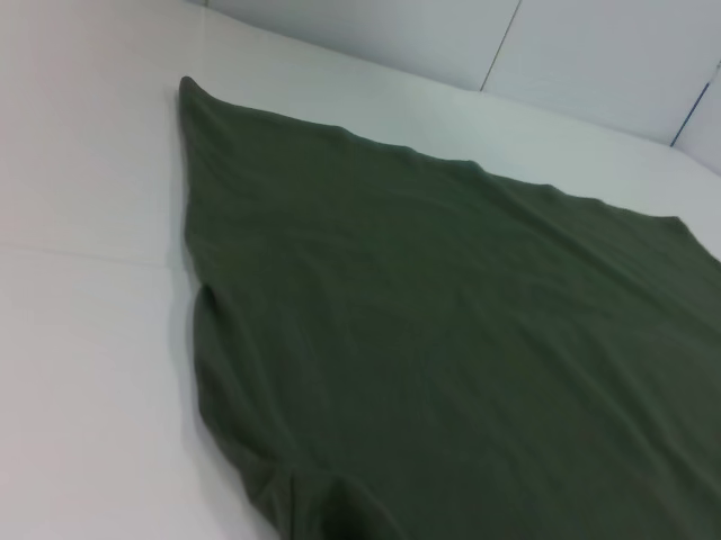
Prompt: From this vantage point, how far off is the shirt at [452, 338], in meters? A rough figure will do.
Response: approx. 0.37 m

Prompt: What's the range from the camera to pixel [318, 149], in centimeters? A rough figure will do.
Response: approx. 54 cm

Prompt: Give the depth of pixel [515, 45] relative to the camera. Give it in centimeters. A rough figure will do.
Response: approx. 94 cm

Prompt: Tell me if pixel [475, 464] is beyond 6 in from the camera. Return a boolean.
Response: true

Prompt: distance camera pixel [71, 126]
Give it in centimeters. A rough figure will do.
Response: approx. 43 cm

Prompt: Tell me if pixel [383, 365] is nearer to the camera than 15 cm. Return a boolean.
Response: false

